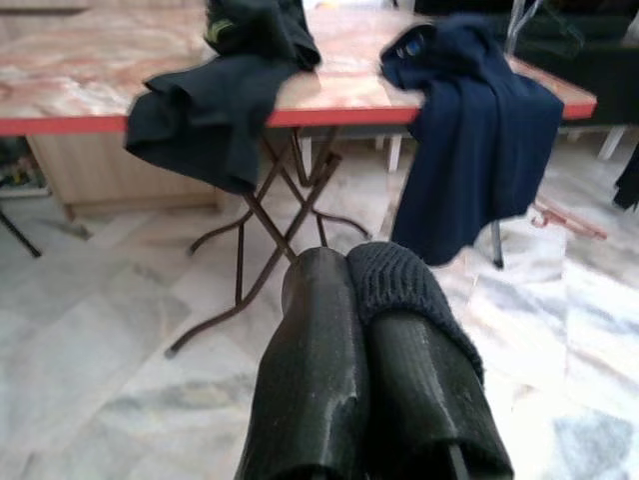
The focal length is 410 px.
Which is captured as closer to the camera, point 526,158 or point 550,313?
point 526,158

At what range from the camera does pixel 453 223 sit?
0.497 metres

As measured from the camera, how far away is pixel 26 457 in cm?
81.9

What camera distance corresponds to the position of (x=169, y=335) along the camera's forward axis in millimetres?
1058

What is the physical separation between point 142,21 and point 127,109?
21.70 inches

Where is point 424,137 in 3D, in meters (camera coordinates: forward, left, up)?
(0.471, -0.119, 0.117)

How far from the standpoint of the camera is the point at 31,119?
41.9 cm

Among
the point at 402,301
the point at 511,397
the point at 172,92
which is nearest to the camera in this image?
the point at 402,301

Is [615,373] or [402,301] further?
[615,373]

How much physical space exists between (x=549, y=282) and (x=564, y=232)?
31.8 cm

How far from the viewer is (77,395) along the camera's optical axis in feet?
3.011

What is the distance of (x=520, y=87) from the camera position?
0.478 metres

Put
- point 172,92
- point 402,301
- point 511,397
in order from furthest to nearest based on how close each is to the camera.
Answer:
1. point 511,397
2. point 172,92
3. point 402,301

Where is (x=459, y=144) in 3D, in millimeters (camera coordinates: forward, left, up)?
(463, -157, 107)

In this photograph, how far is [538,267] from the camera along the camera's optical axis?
4.297 ft

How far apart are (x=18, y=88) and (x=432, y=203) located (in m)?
0.521

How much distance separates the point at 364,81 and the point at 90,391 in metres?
0.902

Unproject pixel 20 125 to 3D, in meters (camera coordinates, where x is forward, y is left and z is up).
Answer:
(0.421, 0.314, 0.117)

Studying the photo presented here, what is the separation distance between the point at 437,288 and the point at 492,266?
134.6cm

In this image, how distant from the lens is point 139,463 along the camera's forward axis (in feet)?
2.657

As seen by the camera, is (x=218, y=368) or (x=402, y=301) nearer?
(x=402, y=301)

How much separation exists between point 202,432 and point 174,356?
22.1 cm

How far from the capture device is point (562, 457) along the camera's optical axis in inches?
32.90
